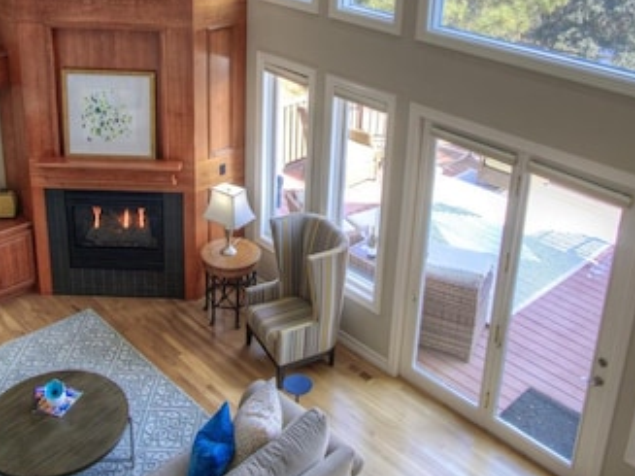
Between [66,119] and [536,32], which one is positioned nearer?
[536,32]

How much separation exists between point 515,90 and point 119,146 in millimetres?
3547

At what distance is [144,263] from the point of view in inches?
291

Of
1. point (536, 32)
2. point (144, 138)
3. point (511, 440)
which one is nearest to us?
point (536, 32)

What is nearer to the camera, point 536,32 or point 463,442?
point 536,32

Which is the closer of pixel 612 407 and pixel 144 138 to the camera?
pixel 612 407

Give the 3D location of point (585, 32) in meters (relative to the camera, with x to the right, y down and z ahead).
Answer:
(1.62, -1.24, 4.76)

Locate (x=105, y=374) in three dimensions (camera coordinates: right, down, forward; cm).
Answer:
(-169, 108, 649)

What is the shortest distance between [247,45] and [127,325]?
268 centimetres

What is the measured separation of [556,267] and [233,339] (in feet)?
9.51

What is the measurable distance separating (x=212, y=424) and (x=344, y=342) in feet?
7.98

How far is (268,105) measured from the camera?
7.04 metres

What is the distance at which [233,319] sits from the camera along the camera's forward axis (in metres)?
7.22

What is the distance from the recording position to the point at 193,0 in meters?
6.38

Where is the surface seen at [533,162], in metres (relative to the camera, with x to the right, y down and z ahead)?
(1.38, -0.49, 5.11)

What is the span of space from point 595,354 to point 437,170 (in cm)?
165

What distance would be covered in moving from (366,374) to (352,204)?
1.39 metres

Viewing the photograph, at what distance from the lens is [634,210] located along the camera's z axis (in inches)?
185

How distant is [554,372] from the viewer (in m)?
5.71

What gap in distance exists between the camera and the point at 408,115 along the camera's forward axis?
5.75 m

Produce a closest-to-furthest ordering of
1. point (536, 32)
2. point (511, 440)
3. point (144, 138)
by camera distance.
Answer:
point (536, 32) → point (511, 440) → point (144, 138)

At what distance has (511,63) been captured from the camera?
5.00 m

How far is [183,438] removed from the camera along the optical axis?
5884 mm
